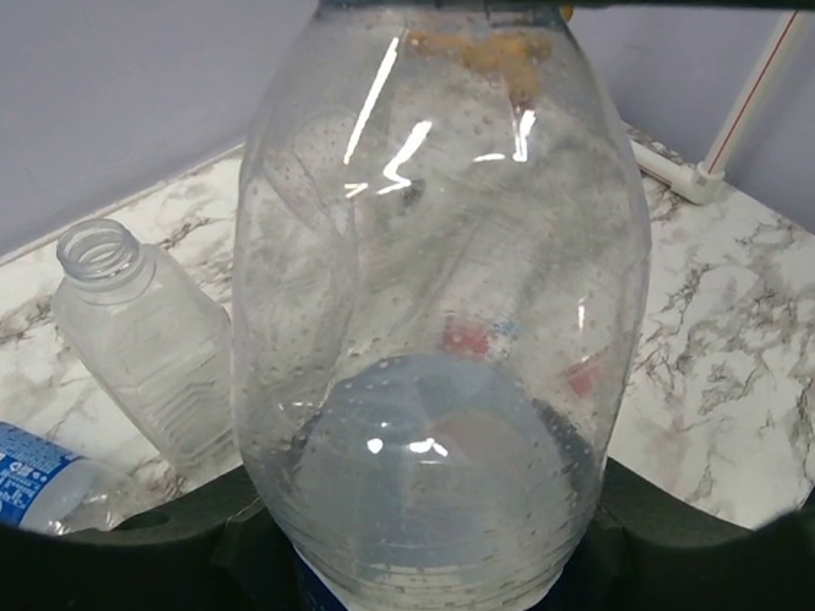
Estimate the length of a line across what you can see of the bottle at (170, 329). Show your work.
Actual span ≈ 7.8 cm
Endpoints: (105, 388), (207, 297)
Span in pixels = √((207 - 105)² + (388 - 297)²) = 137 px
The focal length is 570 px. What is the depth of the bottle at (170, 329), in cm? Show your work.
Distance from the camera = focal length × actual span / span in pixels = 570 × 7.8 / 137 = 32.5 cm
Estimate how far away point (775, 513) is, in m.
0.493
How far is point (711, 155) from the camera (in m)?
0.656
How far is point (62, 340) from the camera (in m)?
0.515
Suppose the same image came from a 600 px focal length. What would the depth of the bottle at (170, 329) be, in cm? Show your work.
Distance from the camera = focal length × actual span / span in pixels = 600 × 7.8 / 137 = 34.2 cm
